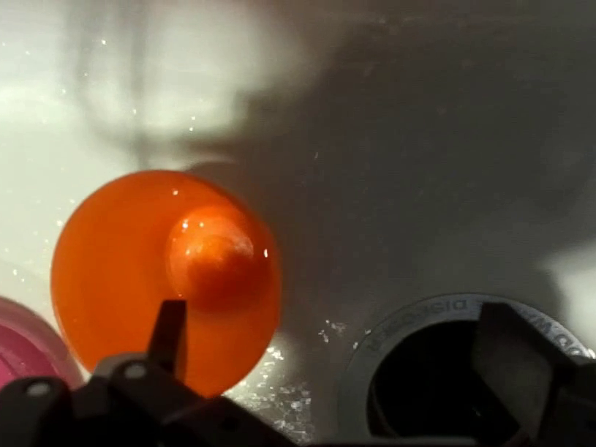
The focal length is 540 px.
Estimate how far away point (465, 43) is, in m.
0.222
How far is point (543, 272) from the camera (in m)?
0.228
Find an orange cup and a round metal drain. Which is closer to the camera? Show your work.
Orange cup: pixel (151, 265), depth ≈ 19.8 cm
Round metal drain: pixel (437, 320), depth ≈ 24.0 cm
Comparison: 19.8 < 24.0
Closer to the camera: orange cup
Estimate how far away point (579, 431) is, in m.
0.090
